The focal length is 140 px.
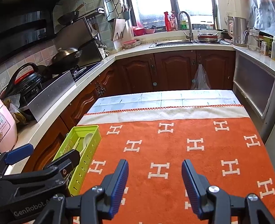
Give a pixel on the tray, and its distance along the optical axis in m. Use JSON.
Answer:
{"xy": [87, 152], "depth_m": 0.358}

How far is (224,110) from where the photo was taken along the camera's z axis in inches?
16.29

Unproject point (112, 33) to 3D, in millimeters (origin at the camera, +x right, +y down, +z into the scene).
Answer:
(-275, -794, 1216)

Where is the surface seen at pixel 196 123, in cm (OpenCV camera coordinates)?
(18.3, 3.3, 39.9)

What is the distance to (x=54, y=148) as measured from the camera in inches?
20.80

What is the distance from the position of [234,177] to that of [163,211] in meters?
0.176

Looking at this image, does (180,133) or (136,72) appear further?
(136,72)

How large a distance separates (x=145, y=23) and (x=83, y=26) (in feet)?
3.025

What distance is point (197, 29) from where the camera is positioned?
1.364 meters

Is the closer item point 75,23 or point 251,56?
point 251,56

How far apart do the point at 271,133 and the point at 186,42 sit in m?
1.089

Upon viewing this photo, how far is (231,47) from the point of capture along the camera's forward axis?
0.897 meters

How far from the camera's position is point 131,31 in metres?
1.483

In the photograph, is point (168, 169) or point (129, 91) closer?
point (168, 169)

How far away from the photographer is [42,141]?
0.462 m

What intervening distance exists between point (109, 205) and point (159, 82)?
1.262 m

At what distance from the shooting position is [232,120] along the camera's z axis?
1.206ft

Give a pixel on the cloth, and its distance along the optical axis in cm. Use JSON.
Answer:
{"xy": [177, 152], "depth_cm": 33.3}

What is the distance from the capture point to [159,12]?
1410 mm
